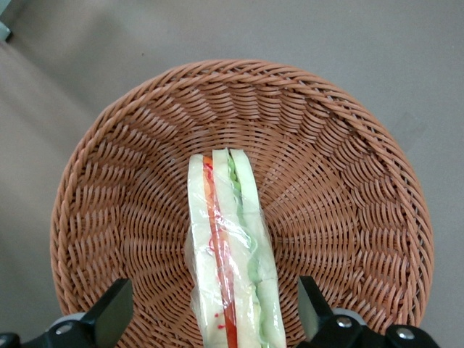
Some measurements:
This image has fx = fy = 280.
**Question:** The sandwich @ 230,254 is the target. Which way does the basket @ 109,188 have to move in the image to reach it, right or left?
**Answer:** right

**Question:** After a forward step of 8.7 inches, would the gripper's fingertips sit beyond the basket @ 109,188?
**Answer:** yes

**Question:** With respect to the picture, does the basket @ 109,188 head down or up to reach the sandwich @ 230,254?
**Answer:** down

